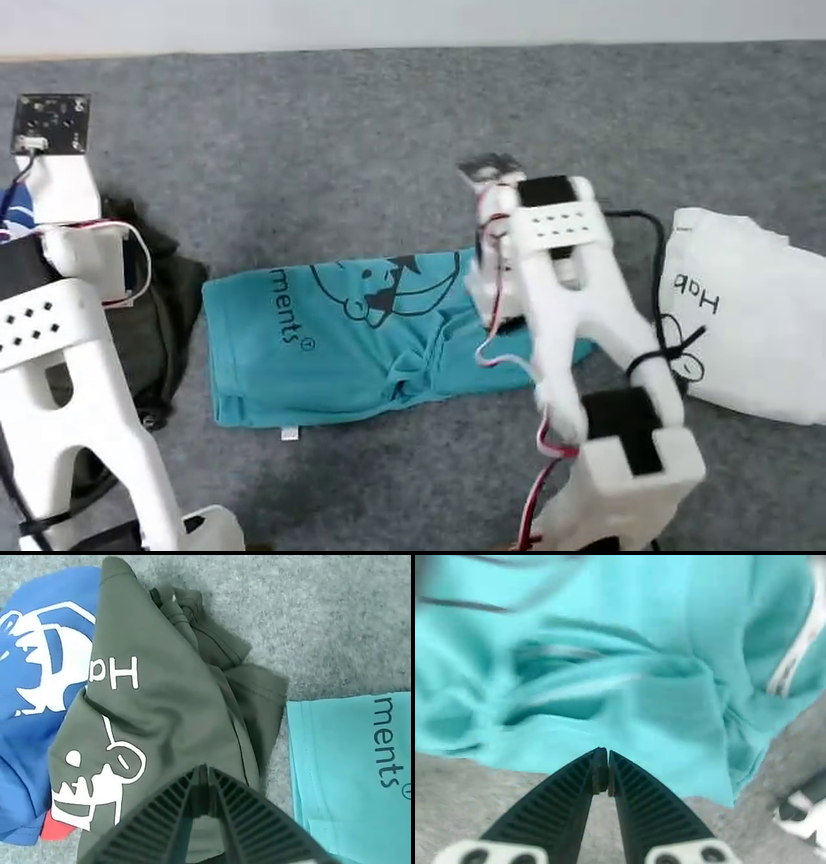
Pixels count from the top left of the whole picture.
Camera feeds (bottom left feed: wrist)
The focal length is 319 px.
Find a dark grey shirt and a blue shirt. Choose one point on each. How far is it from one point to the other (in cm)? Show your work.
Dark grey shirt: at (163, 728), depth ≈ 20.3 cm
Blue shirt: at (35, 678), depth ≈ 20.5 cm
Offset in the image plane ≈ 8.8 cm
Depth offset = 20.5 - 20.3 = 0.2 cm
Distance = √(offset in the image plane² + depth offset²) = √(8.8² + 0.2²) = 8.8 cm
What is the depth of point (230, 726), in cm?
21.6
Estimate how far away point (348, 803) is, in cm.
24.2
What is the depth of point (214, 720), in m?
0.210
